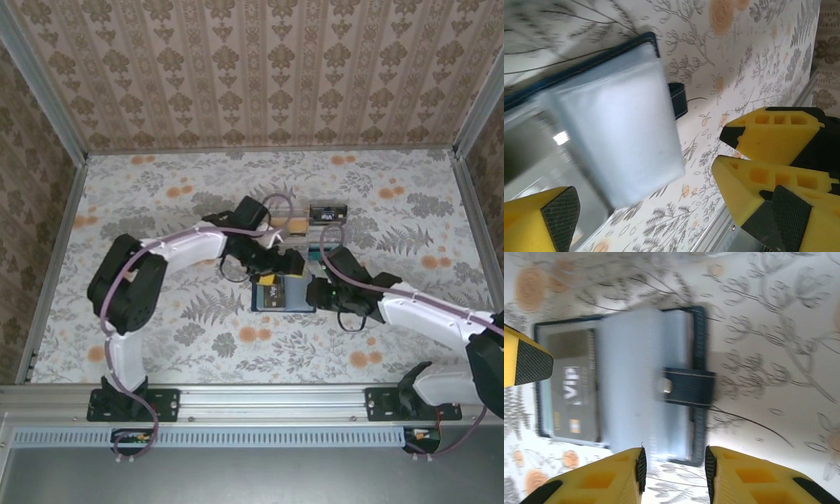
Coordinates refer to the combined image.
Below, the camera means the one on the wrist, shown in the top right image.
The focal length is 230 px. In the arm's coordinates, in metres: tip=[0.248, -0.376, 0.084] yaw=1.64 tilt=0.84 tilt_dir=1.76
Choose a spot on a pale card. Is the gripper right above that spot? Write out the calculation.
Pale card: at (620, 130)
Going straight down, the gripper lands at: (603, 152)
Gap right in the picture ≈ 0.010 m
Gap up in the picture ≈ 0.011 m
Picture right, in the arm's axes = (cos(yaw), sin(yaw)) = (cos(1.64), sin(1.64)) = (-0.069, 0.998)
Picture up, in the arm's axes = (-sin(yaw), cos(yaw)) = (-0.998, -0.069)
Move = gap right × picture right + gap up × picture up = 0.010 × (-0.069, 0.998) + 0.011 × (-0.998, -0.069) = (-0.012, 0.009) m
Goal = tip + move = (0.248, -0.376) + (-0.012, 0.009) = (0.236, -0.367) m
Distance to move = √((-0.012)² + 0.009²) = 0.015 m
Lined up (within 0.02 m)? 0.015 < 0.02, so yes
